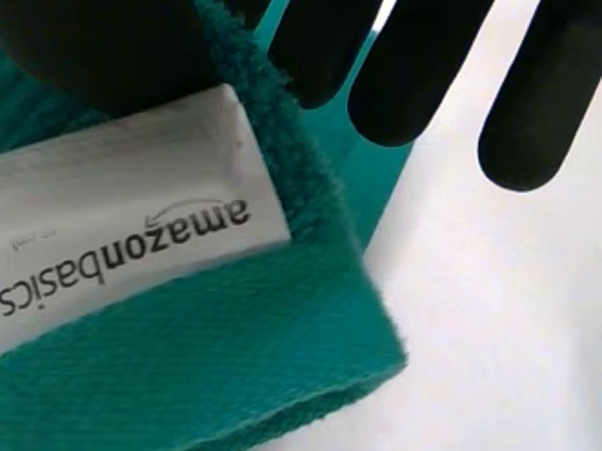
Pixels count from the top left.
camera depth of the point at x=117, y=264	9.8 centimeters
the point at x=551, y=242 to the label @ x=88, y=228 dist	21.9 centimeters
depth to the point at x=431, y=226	24.3 centimeters
